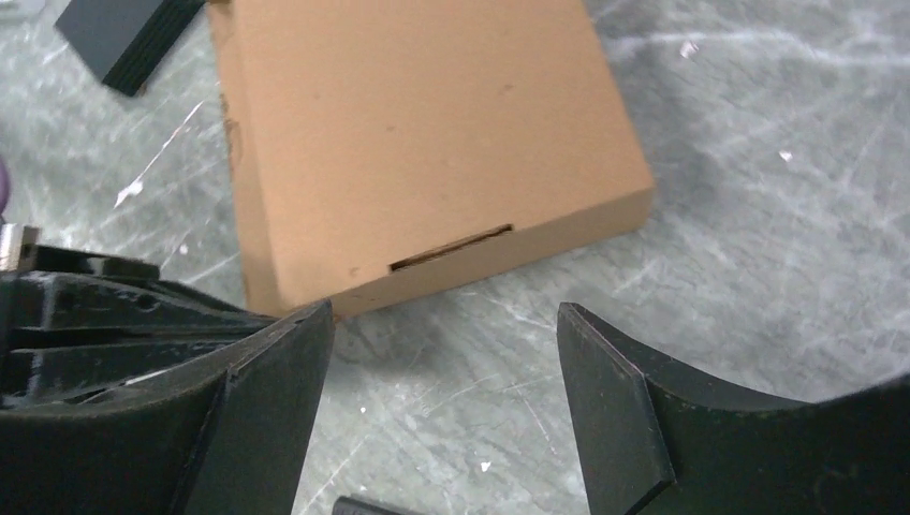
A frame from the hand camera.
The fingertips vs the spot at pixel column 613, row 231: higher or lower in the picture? Lower.
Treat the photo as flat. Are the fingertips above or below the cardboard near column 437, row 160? Below.
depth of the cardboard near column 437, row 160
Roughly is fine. 22 cm.
